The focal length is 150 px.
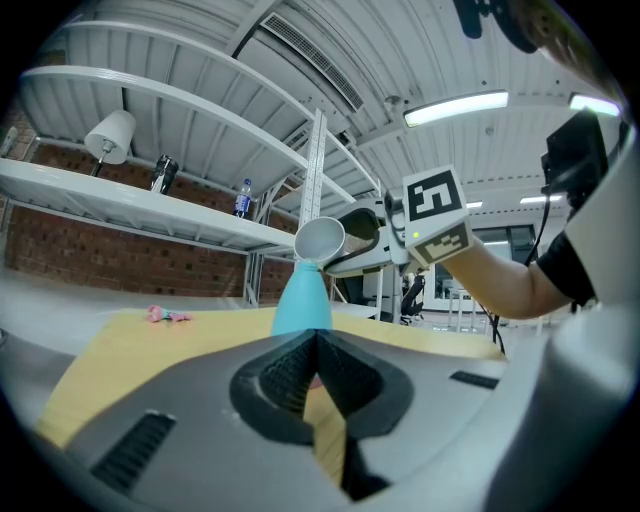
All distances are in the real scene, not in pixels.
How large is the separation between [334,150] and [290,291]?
1255 mm

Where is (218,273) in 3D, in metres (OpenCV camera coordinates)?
(-0.698, 0.129, 0.939)

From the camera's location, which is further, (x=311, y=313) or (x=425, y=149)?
(x=425, y=149)

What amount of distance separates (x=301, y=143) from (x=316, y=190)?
716 millimetres

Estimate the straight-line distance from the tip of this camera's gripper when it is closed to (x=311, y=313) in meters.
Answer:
0.048

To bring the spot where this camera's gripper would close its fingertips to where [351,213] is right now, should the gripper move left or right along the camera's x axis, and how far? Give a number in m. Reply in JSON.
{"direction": "right", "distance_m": 0.043}

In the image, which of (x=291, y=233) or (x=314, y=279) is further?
(x=291, y=233)

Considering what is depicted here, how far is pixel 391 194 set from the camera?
16.3 cm

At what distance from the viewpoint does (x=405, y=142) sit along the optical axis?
1745 mm

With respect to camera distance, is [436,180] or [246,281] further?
[246,281]

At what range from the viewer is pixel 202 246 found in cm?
82.5

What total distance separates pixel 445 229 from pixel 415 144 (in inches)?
105.87

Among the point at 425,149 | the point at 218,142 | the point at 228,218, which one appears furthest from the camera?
the point at 425,149

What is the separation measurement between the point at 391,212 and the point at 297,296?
150 millimetres

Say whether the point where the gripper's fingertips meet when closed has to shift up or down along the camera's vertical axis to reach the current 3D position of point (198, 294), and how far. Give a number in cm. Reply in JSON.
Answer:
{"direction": "down", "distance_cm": 20.8}

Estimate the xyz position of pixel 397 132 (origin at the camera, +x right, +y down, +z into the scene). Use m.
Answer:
(0.999, -1.556, 1.474)

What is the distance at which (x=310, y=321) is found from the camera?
0.151 meters

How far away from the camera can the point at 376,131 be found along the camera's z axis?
5.370 ft

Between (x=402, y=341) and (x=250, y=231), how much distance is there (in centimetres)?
53.2

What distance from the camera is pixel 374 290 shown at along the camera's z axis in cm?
221.0

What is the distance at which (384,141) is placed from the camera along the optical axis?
6.019 ft

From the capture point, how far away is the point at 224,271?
3.188 feet

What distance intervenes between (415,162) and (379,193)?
1488mm

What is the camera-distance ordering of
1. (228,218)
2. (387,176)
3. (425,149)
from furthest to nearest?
(387,176) > (425,149) > (228,218)

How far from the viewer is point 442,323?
7.788 feet

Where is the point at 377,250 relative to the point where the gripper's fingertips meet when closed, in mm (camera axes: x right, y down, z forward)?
(66, -59, 73)

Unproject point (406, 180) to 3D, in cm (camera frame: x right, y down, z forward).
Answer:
(10.6, -9.0, 15.7)
